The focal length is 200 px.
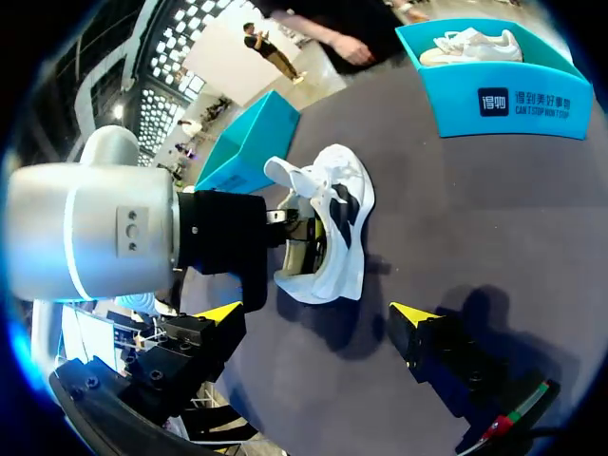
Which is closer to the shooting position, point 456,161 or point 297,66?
point 456,161

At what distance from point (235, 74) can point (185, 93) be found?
2377 millimetres

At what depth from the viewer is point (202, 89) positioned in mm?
4526

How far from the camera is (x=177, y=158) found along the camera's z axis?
17.954 ft

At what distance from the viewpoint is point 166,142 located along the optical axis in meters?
5.016

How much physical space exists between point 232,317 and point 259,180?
1.601 ft

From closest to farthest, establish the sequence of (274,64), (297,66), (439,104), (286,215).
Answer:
(286,215)
(439,104)
(274,64)
(297,66)

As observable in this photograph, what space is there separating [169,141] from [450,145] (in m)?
7.888

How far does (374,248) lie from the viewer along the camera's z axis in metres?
0.294

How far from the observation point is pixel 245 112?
0.606 metres

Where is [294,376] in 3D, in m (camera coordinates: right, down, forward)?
(-0.042, 0.258, 0.291)

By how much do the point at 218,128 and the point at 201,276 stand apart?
20.230 feet

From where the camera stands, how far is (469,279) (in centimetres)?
19.2

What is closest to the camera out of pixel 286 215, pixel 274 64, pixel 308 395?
pixel 286 215

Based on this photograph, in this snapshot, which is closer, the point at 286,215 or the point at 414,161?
the point at 286,215

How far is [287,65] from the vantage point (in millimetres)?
2887

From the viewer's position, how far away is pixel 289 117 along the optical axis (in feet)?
1.854

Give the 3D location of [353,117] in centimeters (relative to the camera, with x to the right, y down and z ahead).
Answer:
(9.1, -28.9, 43.1)

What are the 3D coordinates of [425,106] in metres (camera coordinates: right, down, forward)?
(0.226, -0.265, 0.311)

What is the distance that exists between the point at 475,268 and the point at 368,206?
18.9 centimetres

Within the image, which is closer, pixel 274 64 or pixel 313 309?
pixel 313 309

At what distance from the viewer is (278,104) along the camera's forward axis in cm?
52.9

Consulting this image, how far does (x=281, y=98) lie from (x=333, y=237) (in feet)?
1.830
